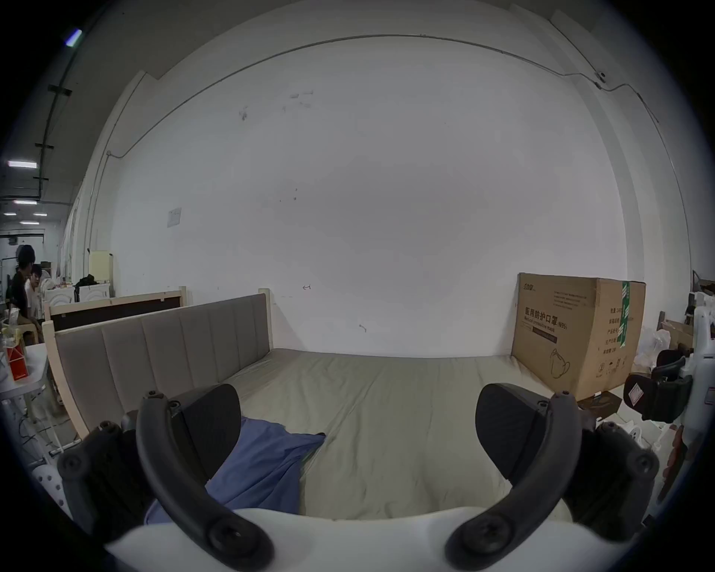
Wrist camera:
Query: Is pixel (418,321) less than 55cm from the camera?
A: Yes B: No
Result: B
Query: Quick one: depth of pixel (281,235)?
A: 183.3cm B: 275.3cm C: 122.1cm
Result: C
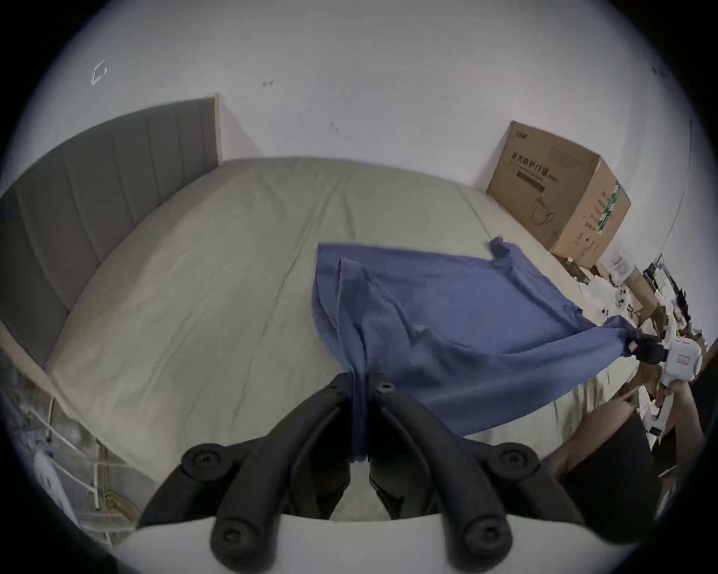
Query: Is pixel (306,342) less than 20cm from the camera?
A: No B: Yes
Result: A
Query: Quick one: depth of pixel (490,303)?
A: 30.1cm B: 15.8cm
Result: A
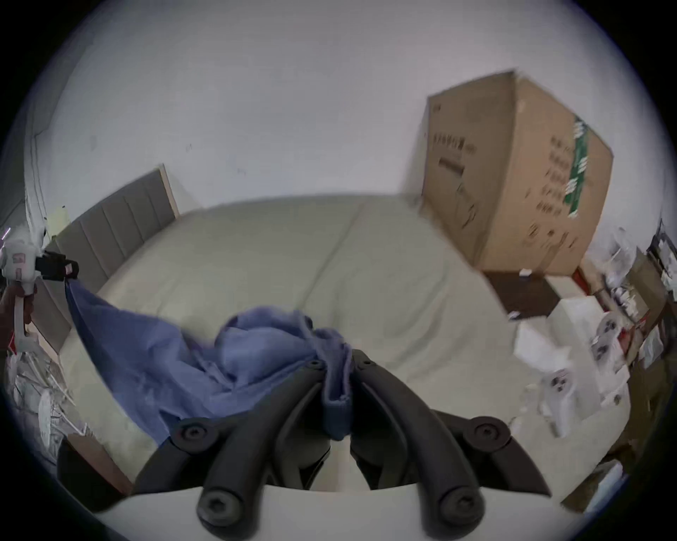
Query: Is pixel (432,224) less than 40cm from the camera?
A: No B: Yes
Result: A
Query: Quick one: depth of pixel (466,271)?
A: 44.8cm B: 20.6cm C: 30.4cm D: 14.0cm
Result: A
